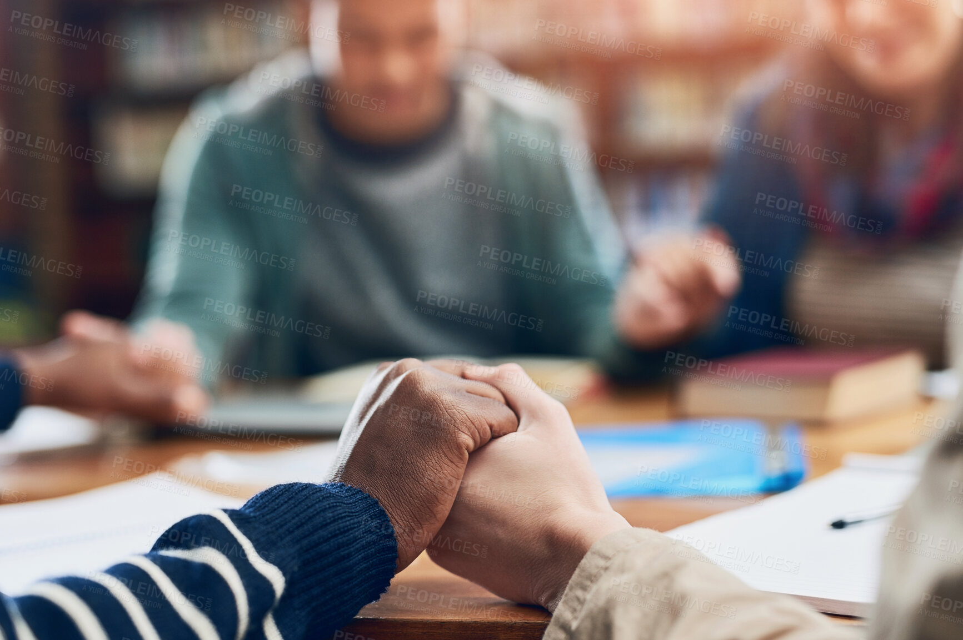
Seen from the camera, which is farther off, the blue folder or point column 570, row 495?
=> blue folder
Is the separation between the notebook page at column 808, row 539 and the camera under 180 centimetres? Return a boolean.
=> True
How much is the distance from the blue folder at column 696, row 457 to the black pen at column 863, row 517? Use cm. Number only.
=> 22.4
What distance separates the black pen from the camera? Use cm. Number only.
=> 85.5
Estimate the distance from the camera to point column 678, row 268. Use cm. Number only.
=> 140.6
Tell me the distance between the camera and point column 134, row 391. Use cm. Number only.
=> 129.9
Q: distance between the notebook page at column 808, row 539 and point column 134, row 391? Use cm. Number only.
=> 76.8
